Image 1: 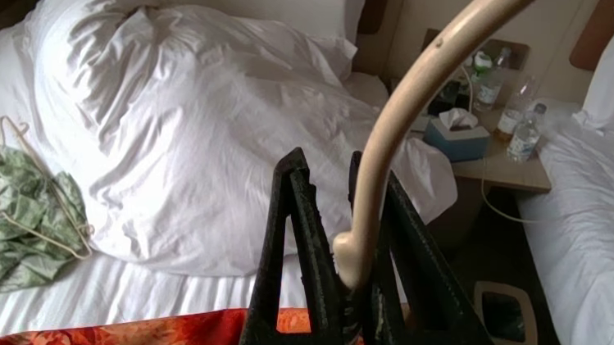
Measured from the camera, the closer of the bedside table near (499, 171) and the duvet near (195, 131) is the duvet.
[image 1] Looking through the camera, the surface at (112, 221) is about 39.9 inches away.
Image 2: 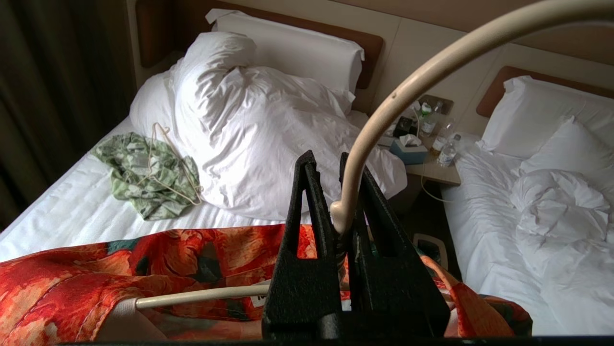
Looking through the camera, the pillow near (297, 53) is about 57.1 inches away.
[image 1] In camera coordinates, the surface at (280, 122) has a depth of 41.6 inches.
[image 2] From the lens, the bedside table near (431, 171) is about 65.1 inches away.
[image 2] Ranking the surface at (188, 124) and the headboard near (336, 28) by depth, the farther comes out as the headboard near (336, 28).
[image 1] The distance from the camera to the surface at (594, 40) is 67.8 inches.
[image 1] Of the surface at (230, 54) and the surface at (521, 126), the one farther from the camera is the surface at (521, 126).
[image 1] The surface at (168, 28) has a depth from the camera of 43.4 inches.
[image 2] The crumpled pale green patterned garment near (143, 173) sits 43.6 inches from the camera.
